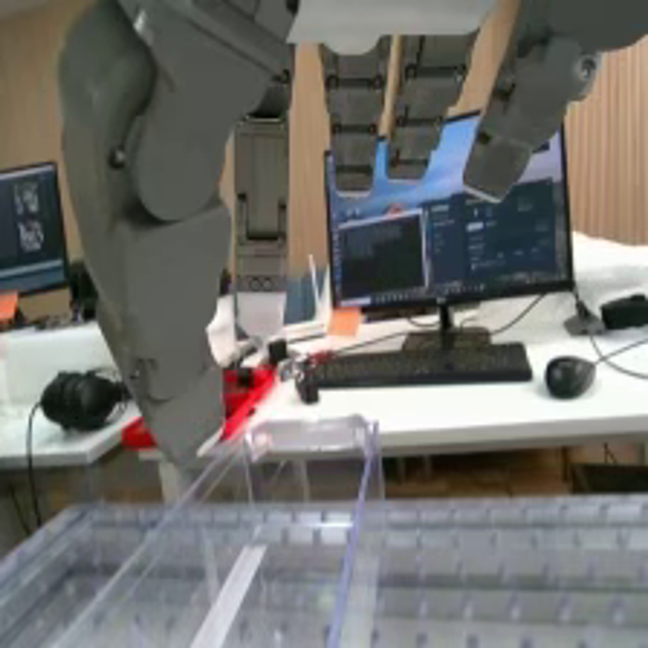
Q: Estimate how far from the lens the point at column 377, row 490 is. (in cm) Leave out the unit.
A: 24.2
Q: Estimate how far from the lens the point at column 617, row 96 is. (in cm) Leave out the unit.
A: 208.1
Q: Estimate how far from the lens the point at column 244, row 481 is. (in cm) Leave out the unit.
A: 28.5
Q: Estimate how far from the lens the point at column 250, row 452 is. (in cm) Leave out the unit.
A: 29.2
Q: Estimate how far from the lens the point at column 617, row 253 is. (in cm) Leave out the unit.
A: 85.0
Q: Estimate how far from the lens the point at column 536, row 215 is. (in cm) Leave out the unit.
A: 83.8
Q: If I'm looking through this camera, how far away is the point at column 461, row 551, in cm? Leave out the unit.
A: 25.2
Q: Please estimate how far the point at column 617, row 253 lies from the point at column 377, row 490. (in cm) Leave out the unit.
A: 87.2
